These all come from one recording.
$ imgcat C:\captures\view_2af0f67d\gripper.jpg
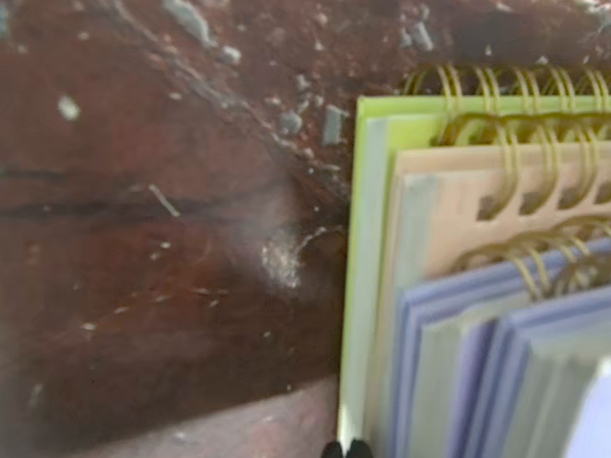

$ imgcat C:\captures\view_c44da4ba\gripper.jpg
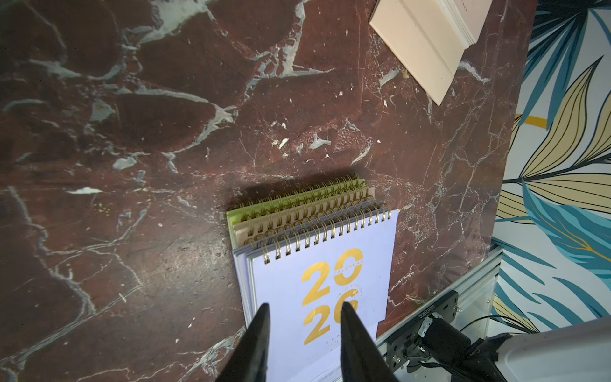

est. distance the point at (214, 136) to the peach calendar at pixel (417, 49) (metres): 0.246
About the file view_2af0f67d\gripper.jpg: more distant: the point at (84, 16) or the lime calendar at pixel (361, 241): lime calendar at pixel (361, 241)
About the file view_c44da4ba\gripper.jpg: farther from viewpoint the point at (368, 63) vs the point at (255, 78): point at (368, 63)
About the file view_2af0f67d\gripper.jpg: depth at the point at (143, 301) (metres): 0.095
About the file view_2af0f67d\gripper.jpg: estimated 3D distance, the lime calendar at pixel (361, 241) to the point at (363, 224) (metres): 0.004
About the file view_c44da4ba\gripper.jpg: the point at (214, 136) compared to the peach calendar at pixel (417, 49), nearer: point at (214, 136)
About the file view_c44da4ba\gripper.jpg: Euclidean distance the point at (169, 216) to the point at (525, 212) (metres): 0.696
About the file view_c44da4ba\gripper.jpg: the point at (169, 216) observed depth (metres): 0.167
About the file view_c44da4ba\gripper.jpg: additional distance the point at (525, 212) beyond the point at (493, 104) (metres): 0.125
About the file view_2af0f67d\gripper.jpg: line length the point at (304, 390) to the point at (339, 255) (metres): 0.032
